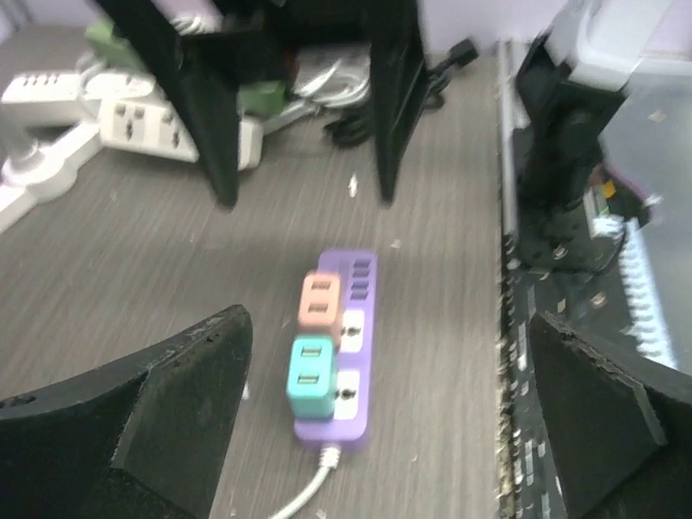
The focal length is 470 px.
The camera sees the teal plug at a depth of 0.29 m.
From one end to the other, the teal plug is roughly 0.05 m.
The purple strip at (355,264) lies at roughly 0.39 m from the camera.
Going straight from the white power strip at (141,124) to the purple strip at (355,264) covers 0.28 m.
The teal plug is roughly 0.03 m across.
